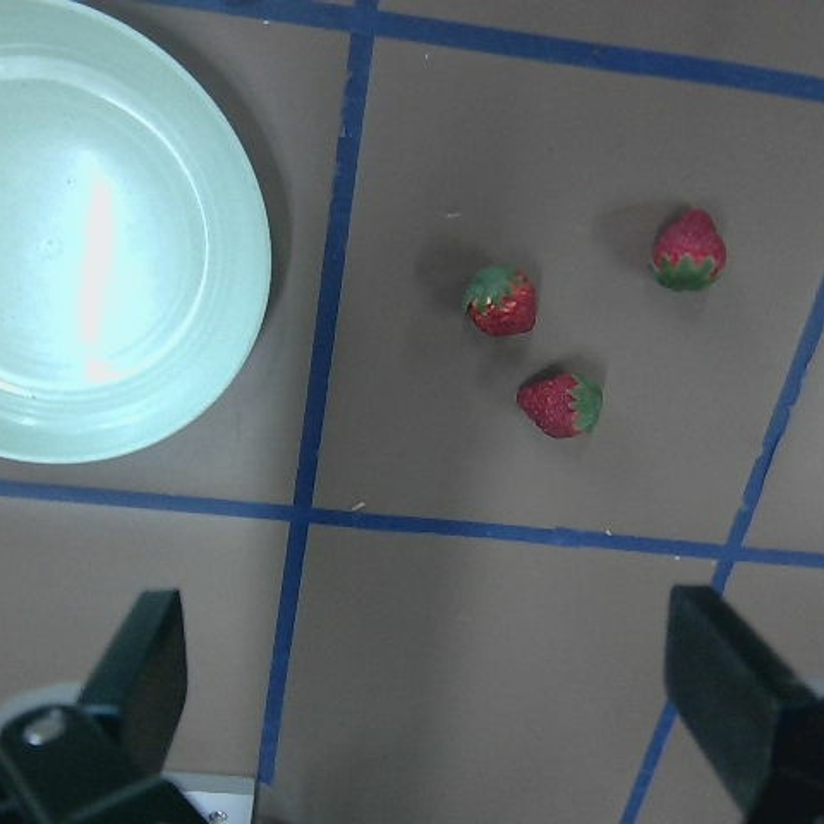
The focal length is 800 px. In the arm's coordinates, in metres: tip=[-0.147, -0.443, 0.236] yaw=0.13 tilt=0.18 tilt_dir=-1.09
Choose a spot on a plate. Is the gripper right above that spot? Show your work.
Plate: at (36, 253)
Going straight down, the gripper lands at: (367, 306)
Error right in the image ≈ -0.147 m
Error up in the image ≈ 0.031 m
Image right, in the arm's axes = (cos(yaw), sin(yaw)) = (cos(0.13), sin(0.13)) = (0.992, 0.130)
Image up, in the arm's axes = (-sin(yaw), cos(yaw)) = (-0.130, 0.992)
Move = error right × image right + error up × image up = -0.147 × (0.992, 0.130) + 0.031 × (-0.130, 0.992) = (-0.150, 0.012) m
Target = tip + move = (-0.147, -0.443) + (-0.150, 0.012) = (-0.297, -0.431) m
Distance to move = √((-0.150)² + 0.012²) = 0.150 m
Lined up (within 0.02 m)? 0.150 ≥ 0.02, so no
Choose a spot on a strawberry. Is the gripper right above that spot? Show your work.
Strawberry: at (689, 249)
Going straight down, the gripper lands at: (367, 306)
Error right in the image ≈ 0.141 m
Error up in the image ≈ 0.026 m
Image right, in the arm's axes = (cos(yaw), sin(yaw)) = (cos(0.13), sin(0.13)) = (0.992, 0.130)
Image up, in the arm's axes = (-sin(yaw), cos(yaw)) = (-0.130, 0.992)
Move = error right × image right + error up × image up = 0.141 × (0.992, 0.130) + 0.026 × (-0.130, 0.992) = (0.136, 0.044) m
Target = tip + move = (-0.147, -0.443) + (0.136, 0.044) = (-0.011, -0.399) m
Distance to move = √(0.136² + 0.044²) = 0.143 m
Lined up (within 0.02 m)? 0.143 ≥ 0.02, so no
